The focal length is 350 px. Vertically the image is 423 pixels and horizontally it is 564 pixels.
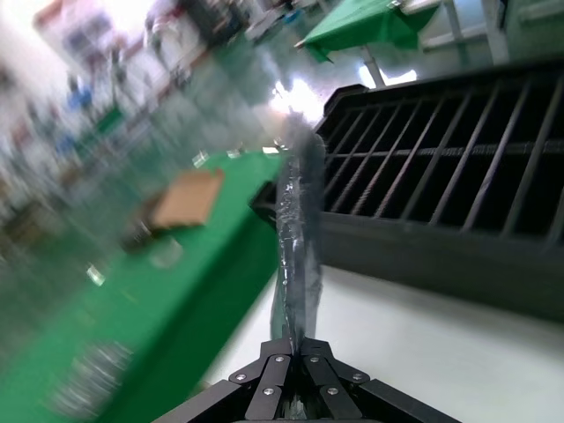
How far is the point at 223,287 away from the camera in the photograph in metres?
0.903

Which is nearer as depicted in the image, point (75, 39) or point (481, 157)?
point (481, 157)

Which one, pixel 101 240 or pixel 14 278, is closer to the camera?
pixel 101 240

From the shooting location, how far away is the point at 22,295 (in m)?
3.899

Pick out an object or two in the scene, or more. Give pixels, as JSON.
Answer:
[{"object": "bag", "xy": [296, 221]}]

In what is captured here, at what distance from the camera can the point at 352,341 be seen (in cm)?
50.0

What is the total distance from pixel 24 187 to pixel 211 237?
19.106 feet

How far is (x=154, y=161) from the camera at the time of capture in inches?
185.16

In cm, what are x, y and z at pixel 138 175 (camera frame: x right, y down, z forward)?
(-189.8, -46.0, 464.6)

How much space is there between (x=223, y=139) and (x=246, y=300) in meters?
2.932

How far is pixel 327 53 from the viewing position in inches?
70.19

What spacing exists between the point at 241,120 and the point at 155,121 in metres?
3.365

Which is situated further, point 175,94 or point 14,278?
point 175,94

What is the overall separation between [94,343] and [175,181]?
60.4cm

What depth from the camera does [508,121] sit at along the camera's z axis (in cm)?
48.1

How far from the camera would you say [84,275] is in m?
3.299

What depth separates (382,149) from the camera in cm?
57.8

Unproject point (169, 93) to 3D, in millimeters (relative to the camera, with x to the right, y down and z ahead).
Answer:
(-2143, -2261, 6708)
